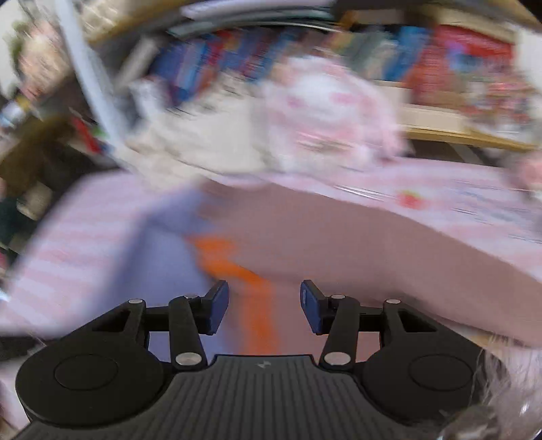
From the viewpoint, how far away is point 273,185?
0.371m

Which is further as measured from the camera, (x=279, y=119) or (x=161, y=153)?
(x=161, y=153)

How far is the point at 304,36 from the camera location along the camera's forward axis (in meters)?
0.350

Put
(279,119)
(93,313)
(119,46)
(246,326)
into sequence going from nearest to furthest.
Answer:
(246,326)
(93,313)
(279,119)
(119,46)

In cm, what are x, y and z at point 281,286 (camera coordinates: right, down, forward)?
(2.0, 6.2, 25.1)

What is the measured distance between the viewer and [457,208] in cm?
27.7

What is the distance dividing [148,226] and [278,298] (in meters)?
0.232

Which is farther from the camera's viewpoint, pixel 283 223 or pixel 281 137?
pixel 281 137

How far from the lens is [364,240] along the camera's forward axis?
262 mm

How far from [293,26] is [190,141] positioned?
0.278 meters

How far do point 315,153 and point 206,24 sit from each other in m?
0.300

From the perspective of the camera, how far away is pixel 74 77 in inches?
17.20

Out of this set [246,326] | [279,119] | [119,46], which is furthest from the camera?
[119,46]

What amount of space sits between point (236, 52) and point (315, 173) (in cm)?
27.8

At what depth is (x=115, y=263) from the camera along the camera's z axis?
0.340 meters

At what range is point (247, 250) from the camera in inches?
11.48

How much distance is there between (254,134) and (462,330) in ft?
1.272

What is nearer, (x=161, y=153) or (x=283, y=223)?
(x=283, y=223)

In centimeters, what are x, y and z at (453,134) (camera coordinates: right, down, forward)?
(33.8, -16.1, 32.9)

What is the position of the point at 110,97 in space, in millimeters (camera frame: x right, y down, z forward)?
(-332, -280, 429)

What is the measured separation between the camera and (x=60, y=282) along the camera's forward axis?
33.7cm

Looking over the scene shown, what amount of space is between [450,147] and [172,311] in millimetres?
491

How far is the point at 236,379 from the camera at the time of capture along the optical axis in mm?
49
